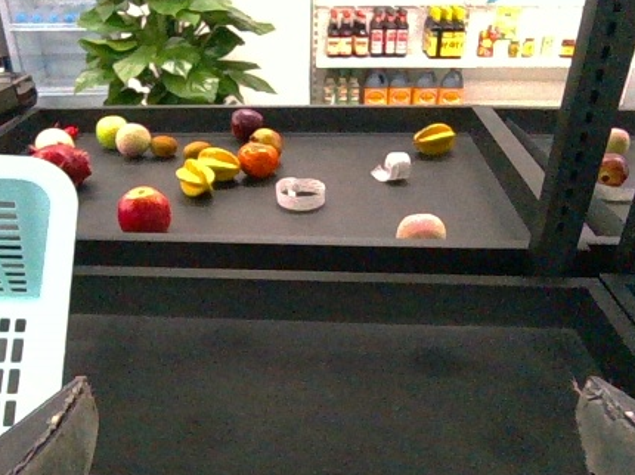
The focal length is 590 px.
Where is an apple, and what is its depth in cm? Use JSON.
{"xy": [145, 211], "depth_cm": 100.8}
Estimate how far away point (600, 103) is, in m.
0.693
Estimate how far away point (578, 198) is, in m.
0.757
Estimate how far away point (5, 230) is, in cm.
41.4
